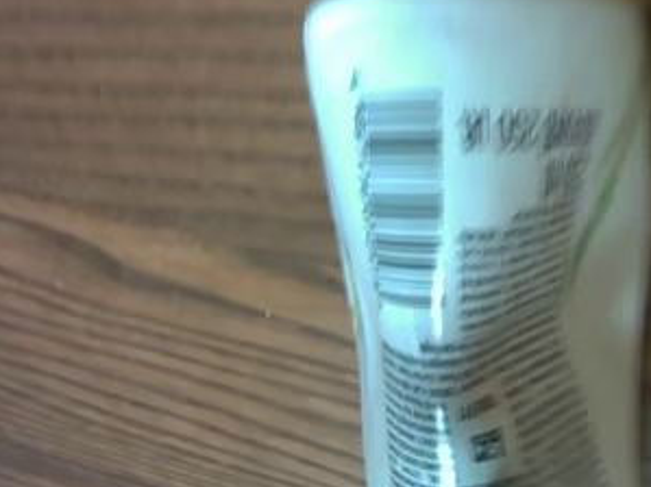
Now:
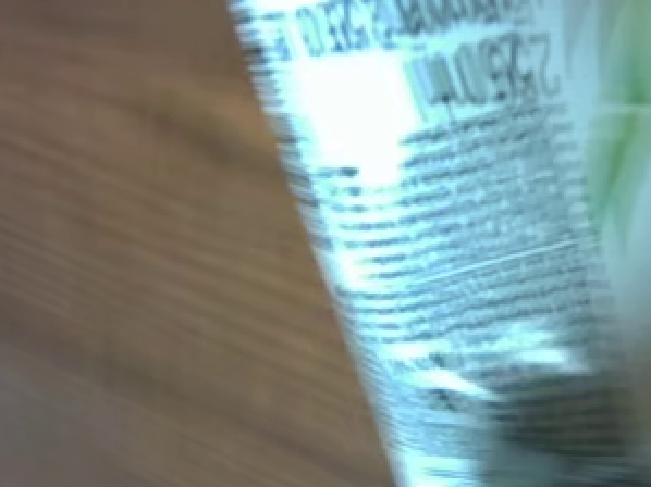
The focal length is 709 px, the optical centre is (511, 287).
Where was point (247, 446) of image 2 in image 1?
out of view
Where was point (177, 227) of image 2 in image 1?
[72, 324]
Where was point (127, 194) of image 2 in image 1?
[26, 297]
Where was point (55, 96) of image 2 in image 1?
out of view
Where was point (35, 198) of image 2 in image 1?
out of view
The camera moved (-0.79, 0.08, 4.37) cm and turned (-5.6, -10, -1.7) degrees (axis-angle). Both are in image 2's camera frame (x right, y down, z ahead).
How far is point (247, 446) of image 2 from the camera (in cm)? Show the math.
Match in image 1: out of view, so can't triangulate
Estimated depth ≈ 16.2 cm
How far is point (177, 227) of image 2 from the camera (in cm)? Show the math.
Match in image 1: (72, 324)
Lens distortion: small
With the camera's turn undone = (72, 324) rotated by (5.6, 10, 1.7) degrees = (228, 244)
Parallax in x = 228 − 177 = 51 px
Pixels from centre = 228 − 511 = -283 px
Depth = (focal length × move right − pixels from centre × move ahead) / parallax = (709 × (-0.79) − (-283) × 4.37) / 51 = (-560.11 − (-1236.71)) / 51 = 676.6 / 51 = 13.3 cm
